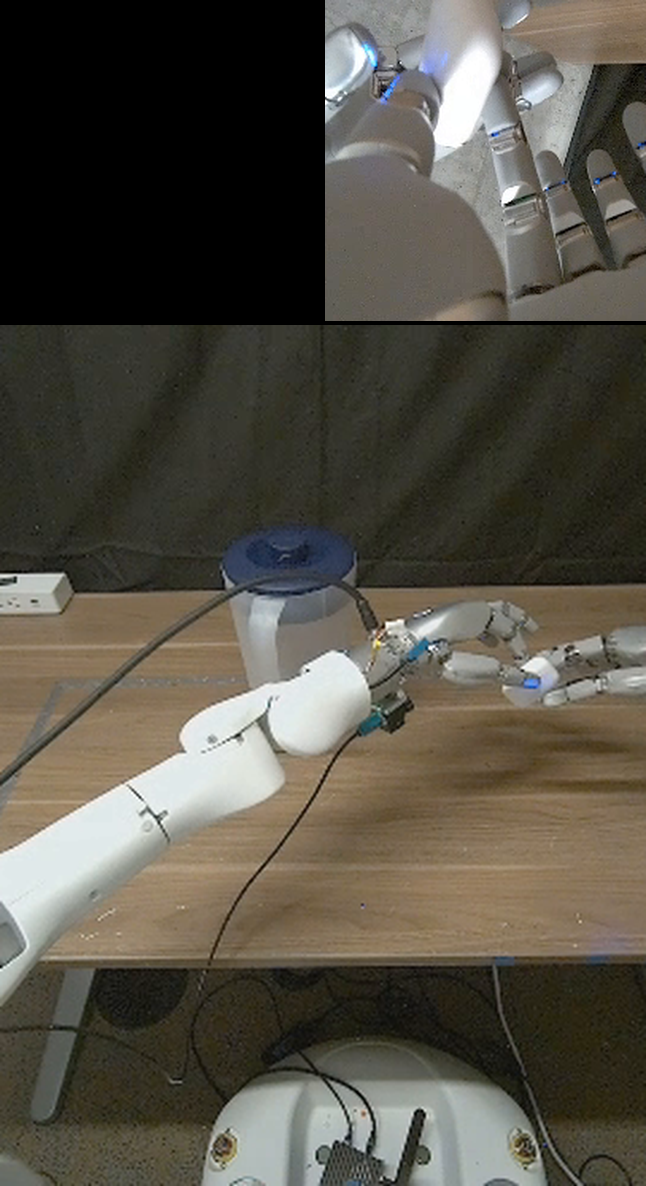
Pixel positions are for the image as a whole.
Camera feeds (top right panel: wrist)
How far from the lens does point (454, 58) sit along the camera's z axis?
0.413ft

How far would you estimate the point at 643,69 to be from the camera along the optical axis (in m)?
0.694

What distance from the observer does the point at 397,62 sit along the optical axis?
0.844ft

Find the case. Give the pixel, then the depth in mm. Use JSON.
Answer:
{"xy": [463, 35], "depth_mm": 125}

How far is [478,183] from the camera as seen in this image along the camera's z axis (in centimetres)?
82.5

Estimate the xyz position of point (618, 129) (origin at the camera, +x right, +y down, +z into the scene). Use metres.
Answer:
(0.288, -0.061, 0.729)

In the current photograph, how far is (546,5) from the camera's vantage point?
56.1 centimetres

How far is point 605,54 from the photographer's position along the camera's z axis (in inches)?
27.75

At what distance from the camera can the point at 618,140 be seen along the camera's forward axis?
28.48 inches

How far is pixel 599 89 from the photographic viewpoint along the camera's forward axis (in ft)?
2.638
